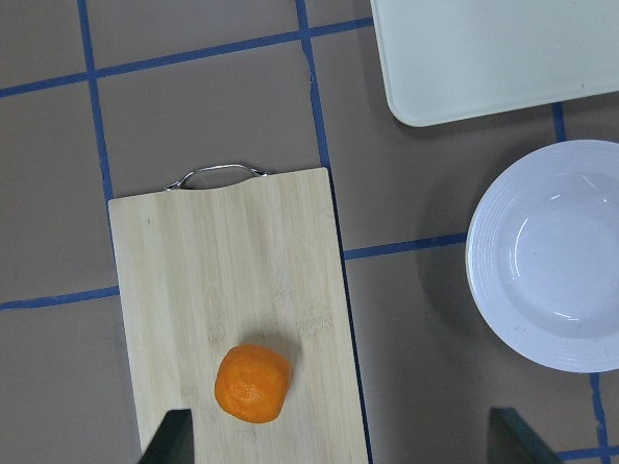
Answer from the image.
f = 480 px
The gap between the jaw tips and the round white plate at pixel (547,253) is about 0.410 m.
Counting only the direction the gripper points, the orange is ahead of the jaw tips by 0.276 m.
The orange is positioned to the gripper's left.
